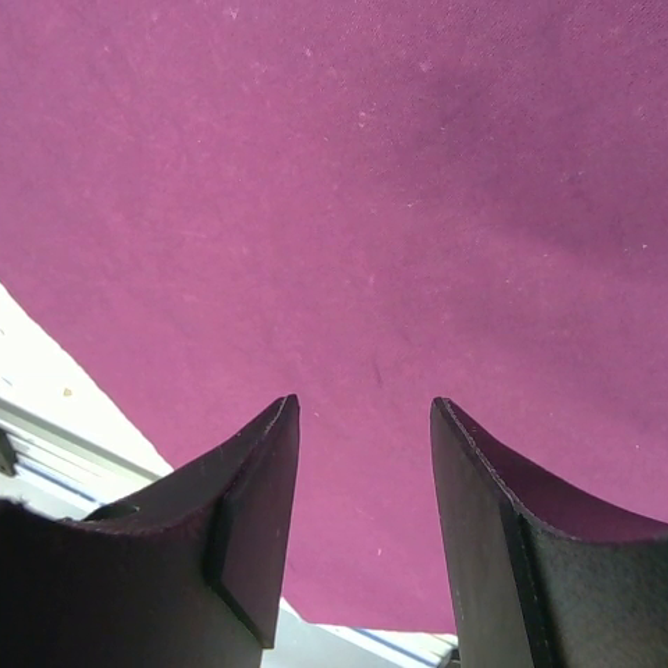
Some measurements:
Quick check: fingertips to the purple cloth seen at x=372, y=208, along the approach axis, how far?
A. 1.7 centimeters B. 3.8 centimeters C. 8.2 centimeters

C

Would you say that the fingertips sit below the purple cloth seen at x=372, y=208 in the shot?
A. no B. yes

B

